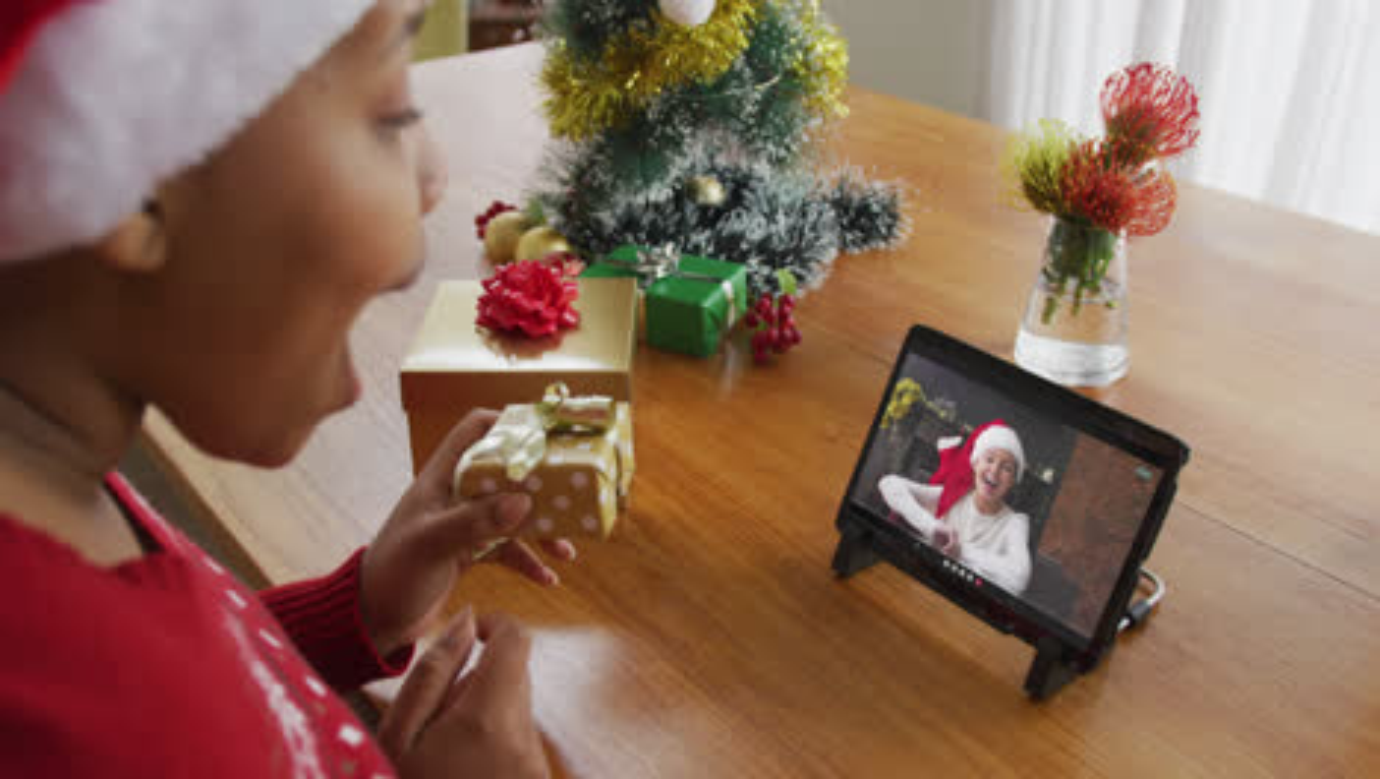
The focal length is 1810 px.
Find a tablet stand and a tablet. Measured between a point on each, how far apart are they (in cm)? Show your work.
Tablet stand: at (1045, 647), depth ~ 130.2 cm
Tablet: at (1009, 494), depth ~ 132.6 cm
Offset across the image ~ 11.1 cm
Depth offset = 132.6 - 130.2 = 2.4 cm
Total distance = sqrt(offset across the image**2 + depth offset**2) = sqrt(11.1**2 + 2.4**2) = 11.4 cm
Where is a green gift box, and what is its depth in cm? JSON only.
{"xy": [679, 296], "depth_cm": 168.9}
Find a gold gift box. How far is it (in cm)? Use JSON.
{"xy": [511, 361], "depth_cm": 150.3}
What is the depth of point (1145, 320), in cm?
177.4
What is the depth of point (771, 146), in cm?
186.0
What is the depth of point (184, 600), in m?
1.013
